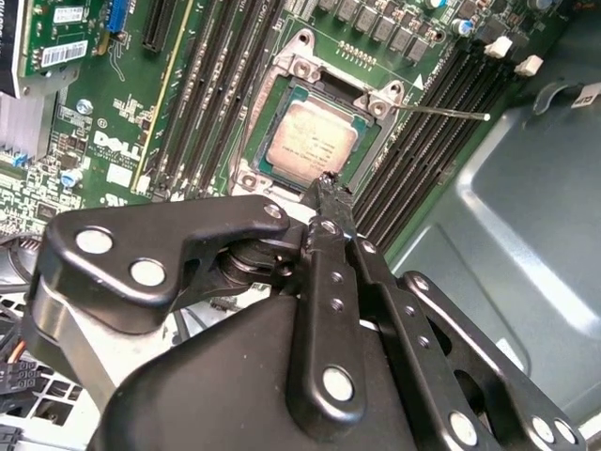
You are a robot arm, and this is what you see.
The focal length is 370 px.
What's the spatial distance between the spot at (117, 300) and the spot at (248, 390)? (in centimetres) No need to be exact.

3 cm

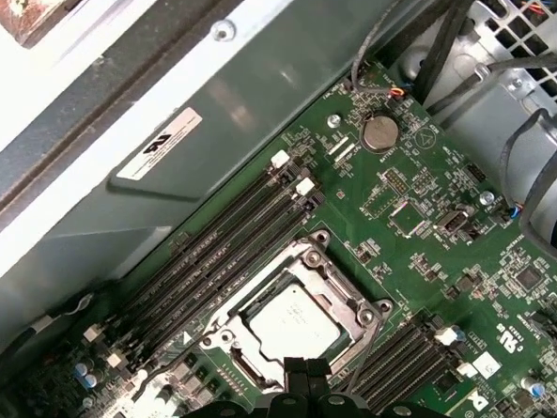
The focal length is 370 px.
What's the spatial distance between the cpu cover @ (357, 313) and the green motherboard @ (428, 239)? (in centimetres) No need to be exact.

6 cm

